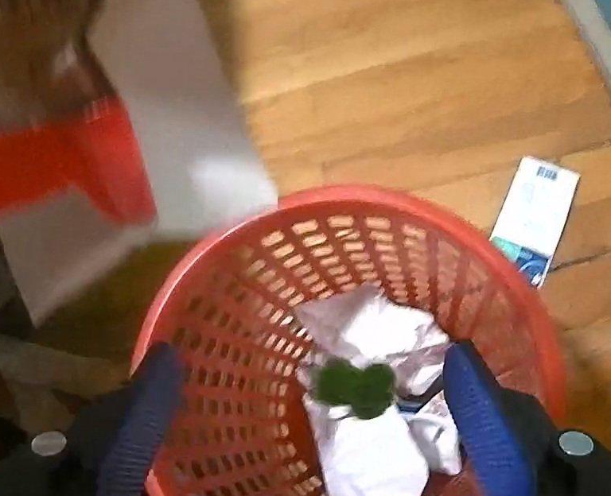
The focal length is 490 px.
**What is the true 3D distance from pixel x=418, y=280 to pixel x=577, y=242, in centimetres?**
About 23.0 cm

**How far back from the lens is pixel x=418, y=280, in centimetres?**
About 38.6 cm

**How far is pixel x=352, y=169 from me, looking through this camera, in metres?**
About 0.588 m

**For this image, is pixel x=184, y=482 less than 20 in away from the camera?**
Yep

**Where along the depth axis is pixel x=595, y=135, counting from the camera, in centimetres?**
About 50.6 cm

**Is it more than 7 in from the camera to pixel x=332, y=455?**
Yep

